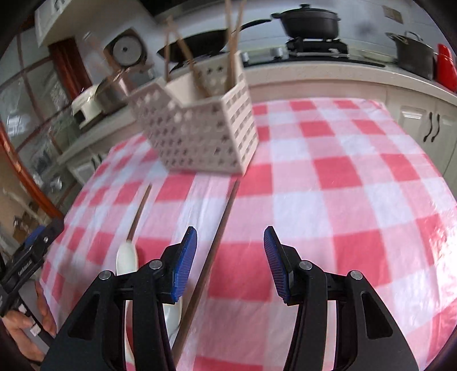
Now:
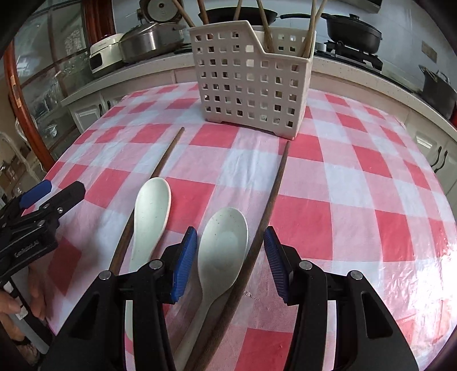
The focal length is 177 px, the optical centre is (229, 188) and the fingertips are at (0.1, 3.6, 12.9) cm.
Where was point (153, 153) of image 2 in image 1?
[129, 215]
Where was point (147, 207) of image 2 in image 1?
[123, 266]
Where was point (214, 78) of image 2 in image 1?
[159, 136]
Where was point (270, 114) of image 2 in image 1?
[213, 158]
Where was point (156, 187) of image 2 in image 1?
[127, 250]
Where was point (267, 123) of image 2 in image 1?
[213, 167]
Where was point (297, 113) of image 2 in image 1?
[235, 151]
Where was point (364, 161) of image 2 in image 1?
[325, 176]
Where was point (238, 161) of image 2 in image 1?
[190, 213]
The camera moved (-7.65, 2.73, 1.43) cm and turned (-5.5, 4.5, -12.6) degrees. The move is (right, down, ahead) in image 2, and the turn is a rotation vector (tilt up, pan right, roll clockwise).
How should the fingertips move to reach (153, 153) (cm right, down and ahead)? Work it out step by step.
Same point in image 1: (129, 215)
Lens distortion: too large to triangulate
Estimated depth ≈ 21.4 cm
Right of the camera ≈ -10.0 cm
Down from the camera ≈ -4.6 cm
From the fingertips = (right, down, depth) - fingertips = (-10.0, -4.6, 21.4) - (0.1, 3.6, 12.9) = (-10.1, -8.2, 8.5) cm
Would the fingertips close on that exact spot? no
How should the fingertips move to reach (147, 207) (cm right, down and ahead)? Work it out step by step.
Same point in image 1: (123, 266)
Lens distortion: too large to triangulate
Estimated depth ≈ 14.1 cm
Right of the camera ≈ -7.1 cm
Down from the camera ≈ 1.7 cm
From the fingertips = (right, down, depth) - fingertips = (-7.1, 1.7, 14.1) - (0.1, 3.6, 12.9) = (-7.2, -1.9, 1.2) cm
Would the fingertips close on that exact spot? no
